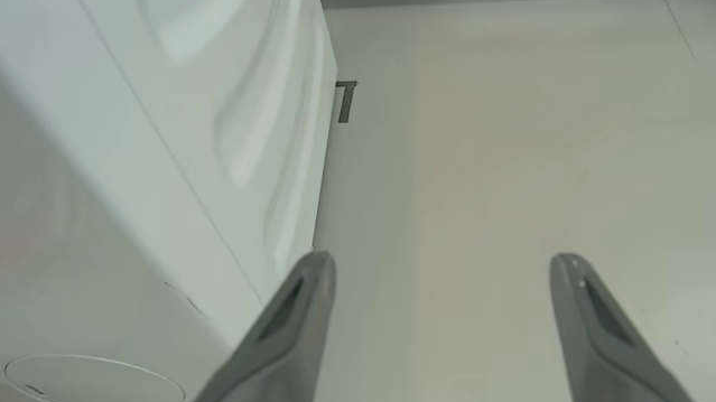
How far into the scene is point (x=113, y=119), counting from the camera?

23.7 cm.

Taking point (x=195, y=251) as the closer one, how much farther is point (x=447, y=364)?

13.1 cm.

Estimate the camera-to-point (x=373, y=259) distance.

50.9 cm.

